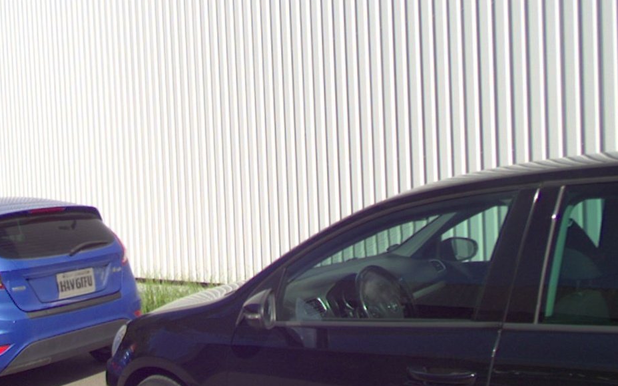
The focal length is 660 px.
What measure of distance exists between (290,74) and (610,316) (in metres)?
5.58

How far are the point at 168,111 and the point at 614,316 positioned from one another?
23.7 feet

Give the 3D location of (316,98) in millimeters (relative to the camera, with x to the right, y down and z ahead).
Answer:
(66, -1076, 7944)

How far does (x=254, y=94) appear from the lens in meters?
8.43

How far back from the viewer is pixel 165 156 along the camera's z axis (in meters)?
9.38

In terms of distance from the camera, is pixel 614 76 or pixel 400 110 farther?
pixel 400 110

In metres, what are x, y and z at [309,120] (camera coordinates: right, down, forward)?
(-0.02, -0.83, 7.99)

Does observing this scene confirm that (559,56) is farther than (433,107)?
No

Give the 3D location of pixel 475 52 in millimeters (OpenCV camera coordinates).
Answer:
(1579, -1323, 6870)

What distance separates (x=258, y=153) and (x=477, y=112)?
2.78 m

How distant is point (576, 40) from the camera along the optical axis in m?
6.42

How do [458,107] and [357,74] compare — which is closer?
[458,107]

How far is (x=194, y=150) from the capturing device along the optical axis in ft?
29.7

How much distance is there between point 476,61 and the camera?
22.6ft

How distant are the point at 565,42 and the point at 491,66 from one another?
2.12 feet

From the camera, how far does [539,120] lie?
654 cm

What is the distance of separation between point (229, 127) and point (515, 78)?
357 centimetres

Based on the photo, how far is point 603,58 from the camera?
20.6 feet

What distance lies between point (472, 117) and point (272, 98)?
251cm

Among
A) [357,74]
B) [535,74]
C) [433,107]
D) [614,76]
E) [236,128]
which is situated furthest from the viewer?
[236,128]

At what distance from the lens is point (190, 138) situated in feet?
29.8

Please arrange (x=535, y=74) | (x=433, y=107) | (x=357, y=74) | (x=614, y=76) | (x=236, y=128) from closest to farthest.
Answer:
(x=614, y=76) → (x=535, y=74) → (x=433, y=107) → (x=357, y=74) → (x=236, y=128)

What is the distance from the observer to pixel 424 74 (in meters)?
7.20
